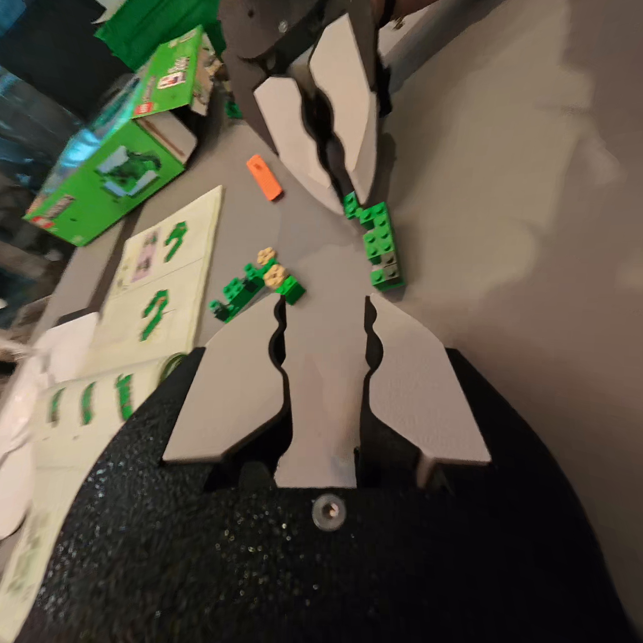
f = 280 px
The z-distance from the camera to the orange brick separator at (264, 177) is 27.2 cm.
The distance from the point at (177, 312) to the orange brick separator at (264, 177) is 15.5 cm.
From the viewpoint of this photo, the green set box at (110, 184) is 39.3 cm away.
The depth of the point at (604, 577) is 4.6 cm.
